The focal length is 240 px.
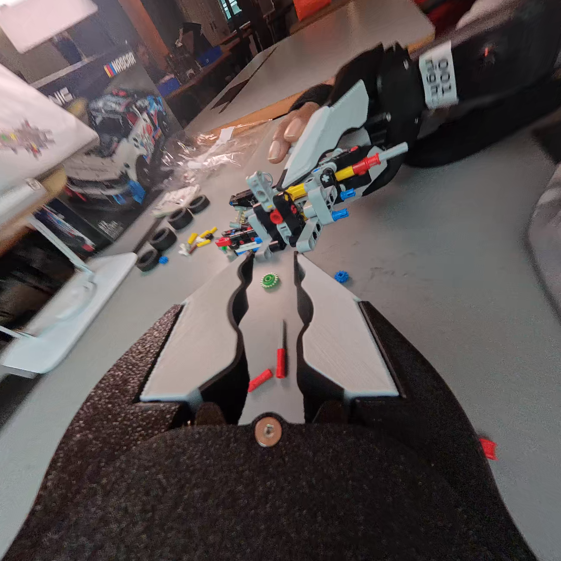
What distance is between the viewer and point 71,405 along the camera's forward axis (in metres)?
0.268

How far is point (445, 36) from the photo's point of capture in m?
0.176

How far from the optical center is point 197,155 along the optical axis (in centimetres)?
60.5

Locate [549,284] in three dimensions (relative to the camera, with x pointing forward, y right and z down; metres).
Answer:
(0.165, 0.189, 0.003)

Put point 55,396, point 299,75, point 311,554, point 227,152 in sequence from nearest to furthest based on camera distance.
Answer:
point 311,554
point 55,396
point 227,152
point 299,75

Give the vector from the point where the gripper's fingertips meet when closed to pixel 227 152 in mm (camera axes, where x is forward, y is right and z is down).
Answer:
(403, -124, -288)

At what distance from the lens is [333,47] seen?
0.718 m

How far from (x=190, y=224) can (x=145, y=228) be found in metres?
0.149

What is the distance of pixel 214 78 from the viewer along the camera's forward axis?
3.043 metres

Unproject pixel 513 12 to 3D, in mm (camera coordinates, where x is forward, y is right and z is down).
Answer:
(132, 131, -151)

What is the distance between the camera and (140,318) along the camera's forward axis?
0.323m

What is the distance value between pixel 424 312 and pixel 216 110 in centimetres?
96.3

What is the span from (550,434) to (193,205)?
1.735 feet

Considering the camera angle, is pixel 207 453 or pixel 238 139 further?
pixel 238 139

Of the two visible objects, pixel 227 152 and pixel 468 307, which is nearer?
pixel 468 307

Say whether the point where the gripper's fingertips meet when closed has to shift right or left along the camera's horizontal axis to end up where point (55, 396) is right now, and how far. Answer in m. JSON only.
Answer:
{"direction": "left", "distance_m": 0.275}

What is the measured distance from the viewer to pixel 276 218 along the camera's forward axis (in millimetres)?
143

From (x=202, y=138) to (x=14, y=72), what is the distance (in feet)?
1.164

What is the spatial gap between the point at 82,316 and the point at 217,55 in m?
3.957

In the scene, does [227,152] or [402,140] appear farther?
[227,152]

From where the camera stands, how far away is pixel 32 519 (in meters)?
0.043

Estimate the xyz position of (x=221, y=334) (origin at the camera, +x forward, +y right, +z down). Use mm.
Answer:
(81, -20, 19)

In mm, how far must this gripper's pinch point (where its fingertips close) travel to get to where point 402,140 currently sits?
163

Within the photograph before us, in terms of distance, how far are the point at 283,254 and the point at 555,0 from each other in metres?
0.250

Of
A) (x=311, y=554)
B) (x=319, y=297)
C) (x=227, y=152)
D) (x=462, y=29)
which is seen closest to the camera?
(x=311, y=554)

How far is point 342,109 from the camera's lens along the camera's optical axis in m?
0.168

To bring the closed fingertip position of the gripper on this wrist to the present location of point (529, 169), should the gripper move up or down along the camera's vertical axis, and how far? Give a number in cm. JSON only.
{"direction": "up", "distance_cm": 9.4}
